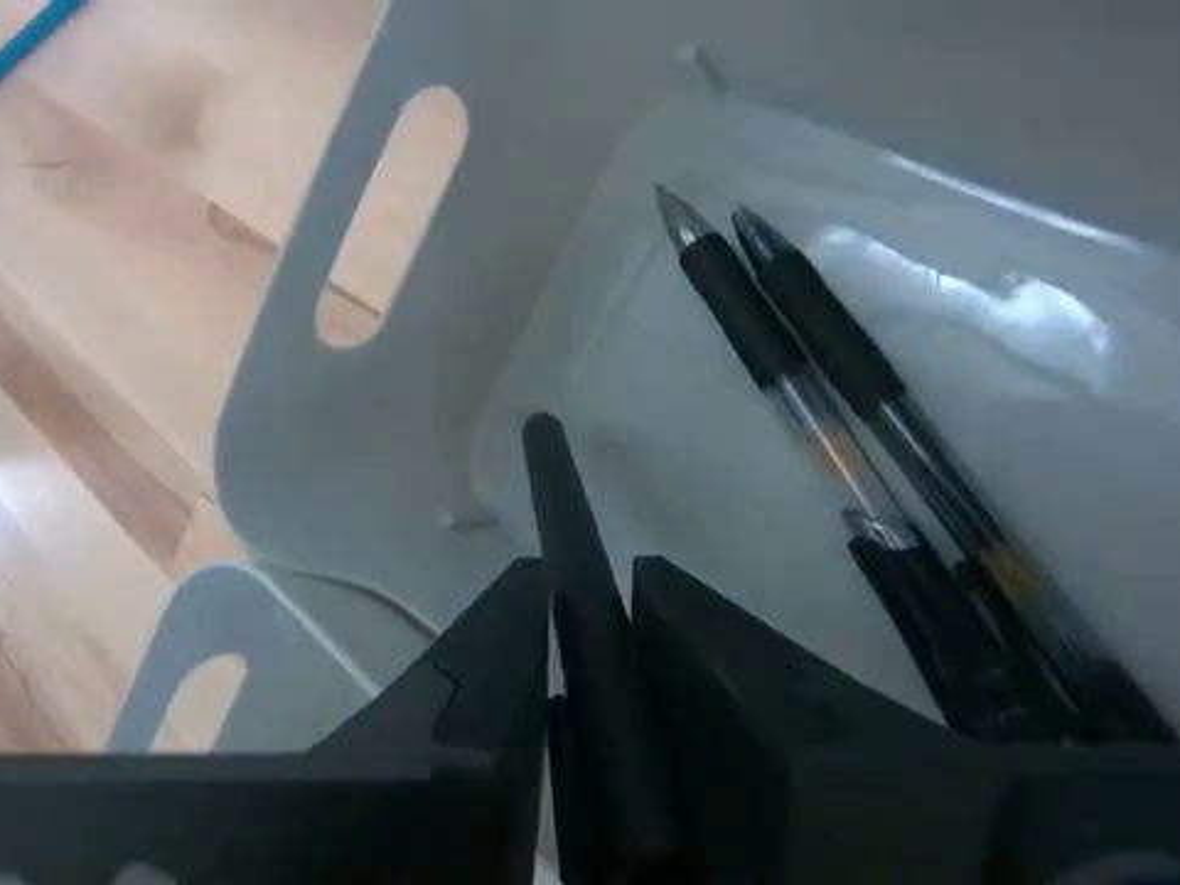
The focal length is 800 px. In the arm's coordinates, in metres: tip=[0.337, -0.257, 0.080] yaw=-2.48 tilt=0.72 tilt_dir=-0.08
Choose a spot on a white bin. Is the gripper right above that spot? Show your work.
White bin: at (1085, 335)
Spot straight below the gripper: (594, 580)
Offset right in the image ≈ 0.062 m
Offset up in the image ≈ 0.043 m
Image right, in the arm's axes = (cos(yaw), sin(yaw)) = (cos(-2.48), sin(-2.48)) = (-0.789, -0.614)
Image up, in the arm's axes = (-sin(yaw), cos(yaw)) = (0.614, -0.789)
Move = offset right × image right + offset up × image up = 0.062 × (-0.789, -0.614) + 0.043 × (0.614, -0.789) = (-0.023, -0.072) m
New position = tip + move = (0.337, -0.257) + (-0.023, -0.072) = (0.314, -0.329) m
Distance to move = √((-0.023)² + (-0.072)²) = 0.076 m
Lined up (within 0.02 m)? 0.076 ≥ 0.02, so no
